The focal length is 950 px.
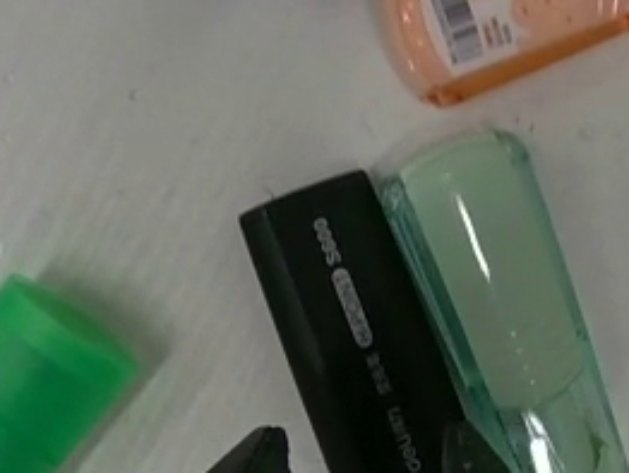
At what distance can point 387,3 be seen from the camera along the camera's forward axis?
162 millimetres

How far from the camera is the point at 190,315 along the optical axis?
0.566 ft

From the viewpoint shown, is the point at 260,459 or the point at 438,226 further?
the point at 438,226

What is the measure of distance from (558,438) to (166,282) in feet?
0.25

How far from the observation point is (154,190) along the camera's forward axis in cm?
17.0

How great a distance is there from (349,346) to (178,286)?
3.3 centimetres

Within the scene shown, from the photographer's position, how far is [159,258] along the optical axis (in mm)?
171

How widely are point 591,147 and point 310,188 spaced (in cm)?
5.4

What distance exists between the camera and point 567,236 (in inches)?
6.97

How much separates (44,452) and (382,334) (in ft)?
0.20

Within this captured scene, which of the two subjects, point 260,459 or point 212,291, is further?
point 212,291

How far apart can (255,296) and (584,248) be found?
0.06m

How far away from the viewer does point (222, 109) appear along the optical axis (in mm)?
170

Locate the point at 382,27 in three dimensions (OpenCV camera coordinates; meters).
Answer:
(0.012, -0.036, 0.171)

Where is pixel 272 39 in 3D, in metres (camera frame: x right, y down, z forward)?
(-0.007, -0.034, 0.170)

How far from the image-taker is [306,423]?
176 mm

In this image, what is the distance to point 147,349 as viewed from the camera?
0.17 meters

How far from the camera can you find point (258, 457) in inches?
4.98

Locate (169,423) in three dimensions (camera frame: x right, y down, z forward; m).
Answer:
(-0.026, 0.034, 0.174)

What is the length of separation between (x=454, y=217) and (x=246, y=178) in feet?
0.12
